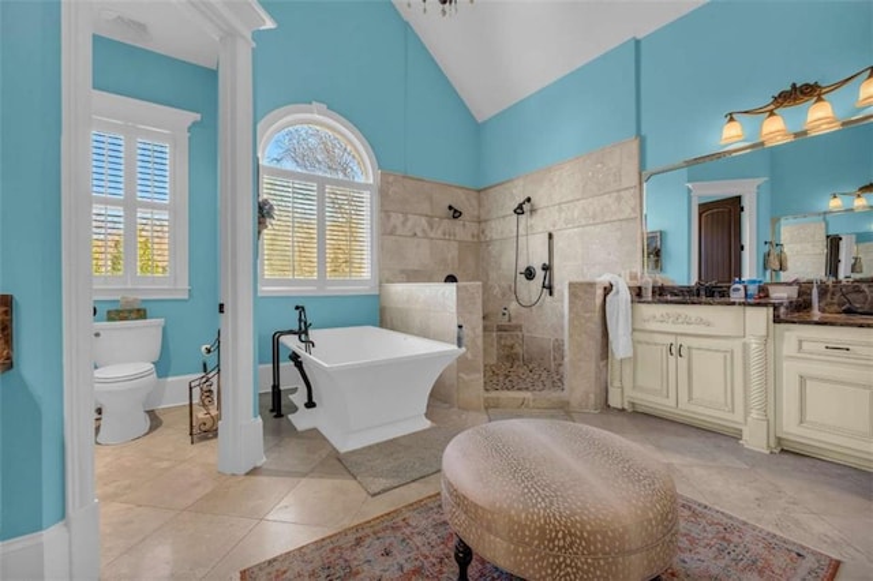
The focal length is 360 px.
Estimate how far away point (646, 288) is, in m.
2.881
